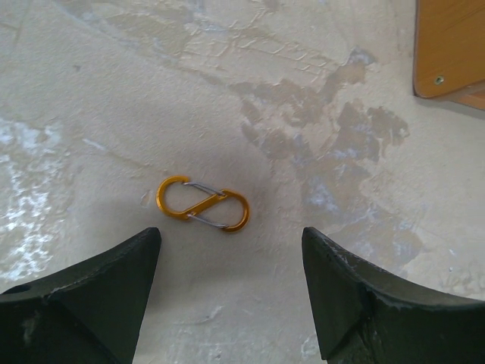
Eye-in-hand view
would 3 cm of forward travel leave the gripper short of the orange S-shaped clip at (203,205)
(Y/N) N
Would you need to slide right to line up with the orange S-shaped clip at (203,205)? (Y/N) N
